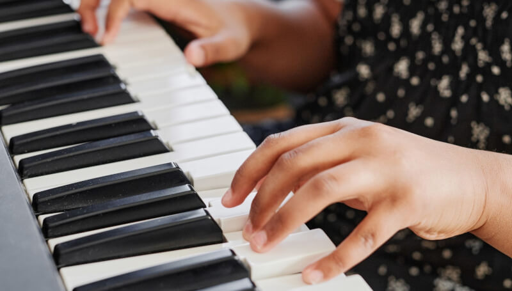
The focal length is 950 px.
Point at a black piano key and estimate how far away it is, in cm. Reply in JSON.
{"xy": [141, 238], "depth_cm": 46.0}
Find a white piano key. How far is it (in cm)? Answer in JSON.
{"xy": [194, 171], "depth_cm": 51.0}
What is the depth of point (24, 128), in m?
0.566
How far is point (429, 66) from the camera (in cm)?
71.1
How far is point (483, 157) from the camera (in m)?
0.495
